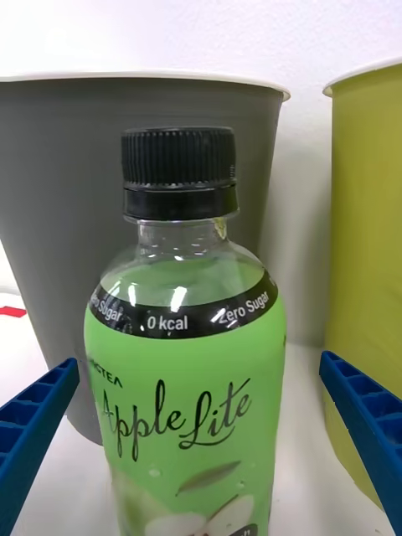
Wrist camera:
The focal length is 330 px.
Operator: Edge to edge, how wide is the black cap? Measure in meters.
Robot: 0.028 meters
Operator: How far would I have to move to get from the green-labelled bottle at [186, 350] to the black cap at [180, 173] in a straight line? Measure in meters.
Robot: 0.041 meters
